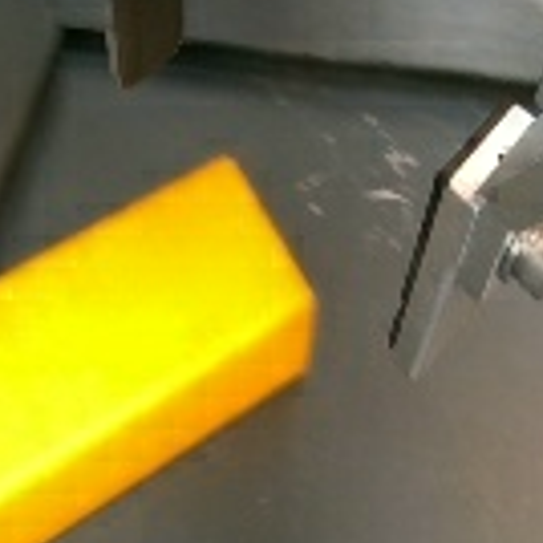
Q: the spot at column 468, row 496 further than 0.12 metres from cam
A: Yes
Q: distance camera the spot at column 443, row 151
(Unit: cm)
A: 23.6
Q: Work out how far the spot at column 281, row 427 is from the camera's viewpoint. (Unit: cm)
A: 18.1
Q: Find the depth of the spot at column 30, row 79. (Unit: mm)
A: 231
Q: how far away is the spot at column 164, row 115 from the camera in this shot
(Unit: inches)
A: 9.5
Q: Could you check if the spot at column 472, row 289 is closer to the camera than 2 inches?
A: No
